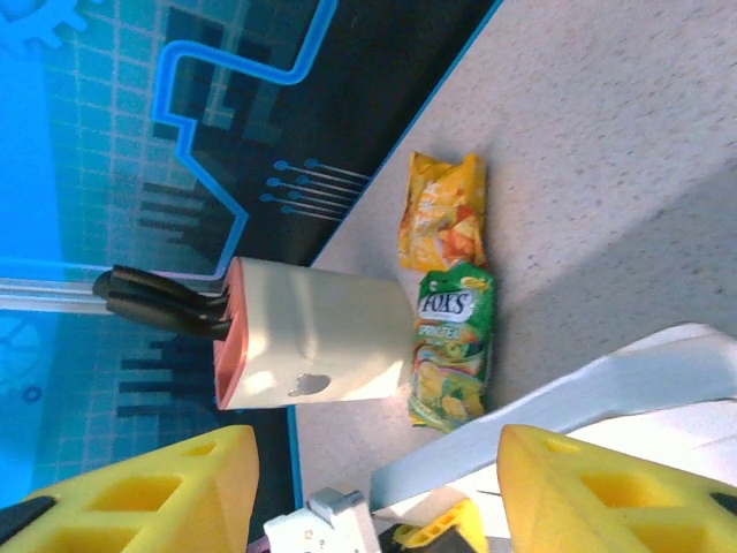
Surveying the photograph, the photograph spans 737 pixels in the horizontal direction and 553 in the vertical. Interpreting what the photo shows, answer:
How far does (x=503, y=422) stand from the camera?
21.2 centimetres

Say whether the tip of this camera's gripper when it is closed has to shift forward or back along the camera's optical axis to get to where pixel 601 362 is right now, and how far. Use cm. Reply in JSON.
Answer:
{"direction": "forward", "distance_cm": 8.3}

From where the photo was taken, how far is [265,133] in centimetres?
58.0

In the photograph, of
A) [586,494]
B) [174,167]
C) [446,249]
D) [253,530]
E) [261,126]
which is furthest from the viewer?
[253,530]

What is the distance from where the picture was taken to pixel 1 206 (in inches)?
24.56

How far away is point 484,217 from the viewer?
43.6 cm

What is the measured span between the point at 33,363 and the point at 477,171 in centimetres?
77.8

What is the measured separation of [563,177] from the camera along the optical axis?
361mm

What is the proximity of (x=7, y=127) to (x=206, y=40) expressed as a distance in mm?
267

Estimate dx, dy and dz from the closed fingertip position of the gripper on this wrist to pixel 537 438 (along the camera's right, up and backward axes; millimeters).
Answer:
(29, 6, 12)

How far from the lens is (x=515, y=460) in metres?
0.082

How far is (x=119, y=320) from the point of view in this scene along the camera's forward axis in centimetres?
84.0

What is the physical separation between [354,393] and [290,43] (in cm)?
39.1

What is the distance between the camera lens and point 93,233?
0.703 m

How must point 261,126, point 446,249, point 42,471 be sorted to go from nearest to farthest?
point 446,249 → point 261,126 → point 42,471

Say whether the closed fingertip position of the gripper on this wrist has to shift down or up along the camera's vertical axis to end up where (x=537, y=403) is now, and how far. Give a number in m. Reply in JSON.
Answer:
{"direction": "down", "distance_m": 0.019}

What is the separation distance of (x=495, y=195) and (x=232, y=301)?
0.284 metres

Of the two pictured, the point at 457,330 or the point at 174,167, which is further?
the point at 174,167

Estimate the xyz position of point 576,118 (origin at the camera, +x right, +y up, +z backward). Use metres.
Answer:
(0.163, 0.129, -0.355)

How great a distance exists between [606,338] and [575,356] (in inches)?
1.14

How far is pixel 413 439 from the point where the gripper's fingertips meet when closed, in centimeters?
44.2

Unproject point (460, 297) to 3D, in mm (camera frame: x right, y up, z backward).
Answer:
(82, -15, -413)

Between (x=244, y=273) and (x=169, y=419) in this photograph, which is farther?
(x=169, y=419)

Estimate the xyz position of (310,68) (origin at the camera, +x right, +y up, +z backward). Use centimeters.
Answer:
(-6.8, 24.0, -50.7)

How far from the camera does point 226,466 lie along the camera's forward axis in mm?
76

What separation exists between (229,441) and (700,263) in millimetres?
294

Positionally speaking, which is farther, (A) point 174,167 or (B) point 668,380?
(A) point 174,167
